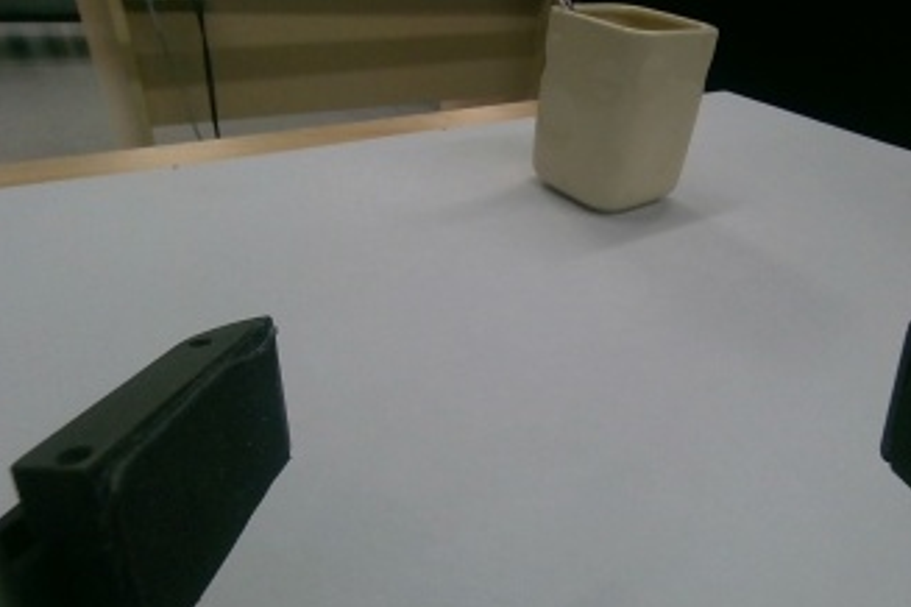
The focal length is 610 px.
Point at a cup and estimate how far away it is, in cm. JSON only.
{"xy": [631, 54], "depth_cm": 32.3}
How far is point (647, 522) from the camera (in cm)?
19.4
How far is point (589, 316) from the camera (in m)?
0.288
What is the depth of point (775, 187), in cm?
45.7
